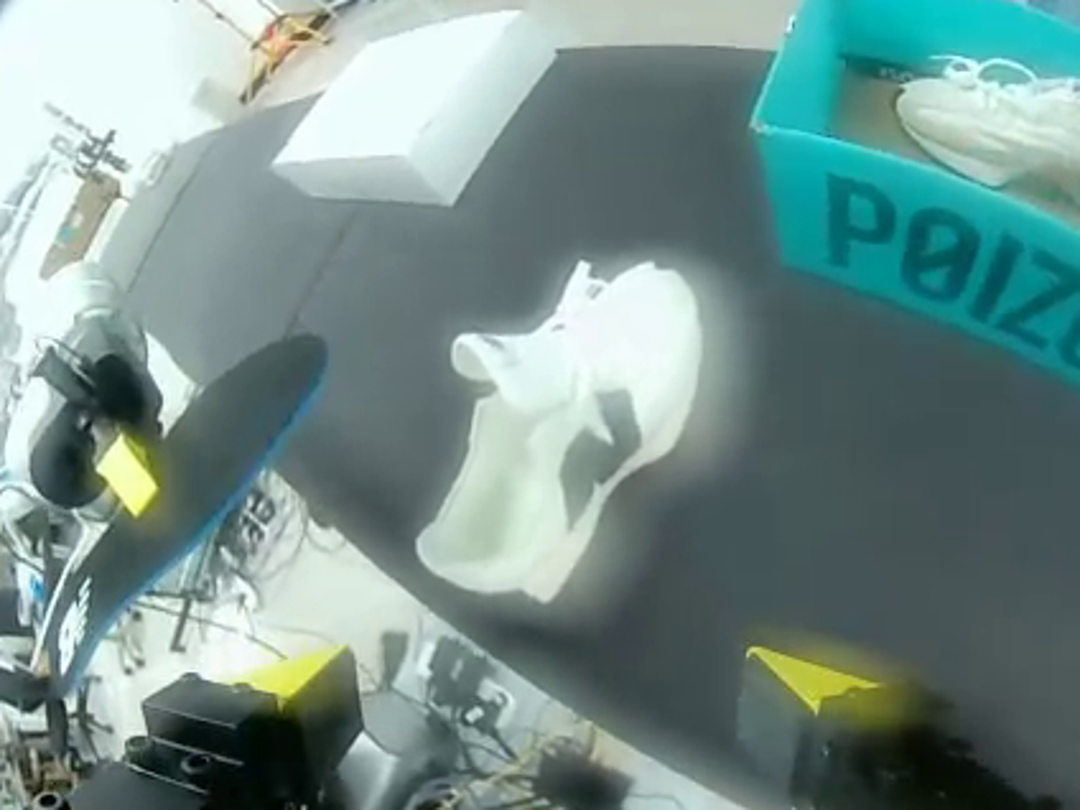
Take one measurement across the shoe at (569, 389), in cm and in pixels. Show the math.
True size ≈ 25.2 cm
Endpoints: (534, 596), (590, 270)
Size in the image = √((590 - 534)² + (596 - 270)²) = 331 px
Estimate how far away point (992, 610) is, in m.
0.278
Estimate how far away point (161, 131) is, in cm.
278.6
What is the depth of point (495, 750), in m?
1.087
